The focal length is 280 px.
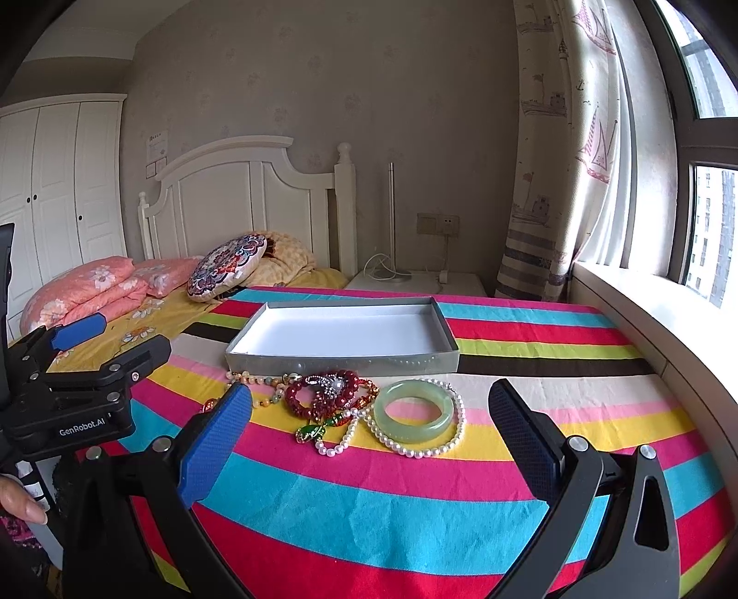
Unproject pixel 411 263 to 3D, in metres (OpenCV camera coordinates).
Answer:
(0.177, -0.182, 1.224)

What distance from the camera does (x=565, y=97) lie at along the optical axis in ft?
1.797

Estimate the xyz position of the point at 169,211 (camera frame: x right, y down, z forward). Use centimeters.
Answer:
(-123.9, -57.7, 136.8)

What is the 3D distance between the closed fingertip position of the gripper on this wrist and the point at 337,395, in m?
0.171

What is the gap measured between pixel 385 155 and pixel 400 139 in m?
0.092

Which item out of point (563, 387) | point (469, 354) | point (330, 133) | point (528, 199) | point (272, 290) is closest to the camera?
point (563, 387)

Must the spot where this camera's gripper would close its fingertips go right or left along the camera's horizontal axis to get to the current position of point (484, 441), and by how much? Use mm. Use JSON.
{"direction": "right", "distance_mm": 105}

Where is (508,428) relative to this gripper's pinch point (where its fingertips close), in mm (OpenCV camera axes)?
(49, 9, -41)

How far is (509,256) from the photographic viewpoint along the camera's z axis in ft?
2.778

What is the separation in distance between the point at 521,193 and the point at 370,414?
0.834 meters

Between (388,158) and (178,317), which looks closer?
(178,317)

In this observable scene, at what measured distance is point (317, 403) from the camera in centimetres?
27.8

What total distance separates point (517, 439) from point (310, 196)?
1.250 meters

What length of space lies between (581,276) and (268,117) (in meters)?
1.423

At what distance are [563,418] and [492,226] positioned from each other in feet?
3.299

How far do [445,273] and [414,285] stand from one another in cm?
12.8

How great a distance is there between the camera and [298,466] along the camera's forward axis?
215 mm

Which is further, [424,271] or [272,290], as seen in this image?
[424,271]

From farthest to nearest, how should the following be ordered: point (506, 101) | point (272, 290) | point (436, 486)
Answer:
point (506, 101) > point (272, 290) > point (436, 486)

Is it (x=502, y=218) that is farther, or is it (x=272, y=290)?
(x=502, y=218)

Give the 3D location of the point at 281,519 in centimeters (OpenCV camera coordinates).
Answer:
(-6.8, 16.3, 16.4)

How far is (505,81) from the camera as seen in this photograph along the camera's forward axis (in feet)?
2.679

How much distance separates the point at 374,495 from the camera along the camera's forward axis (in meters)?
0.188

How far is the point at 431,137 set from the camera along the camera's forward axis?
3.292ft

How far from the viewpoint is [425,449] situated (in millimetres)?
230

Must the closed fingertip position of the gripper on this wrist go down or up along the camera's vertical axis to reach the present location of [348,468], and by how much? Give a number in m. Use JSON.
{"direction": "down", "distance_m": 0.103}

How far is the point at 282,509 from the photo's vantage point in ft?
0.565
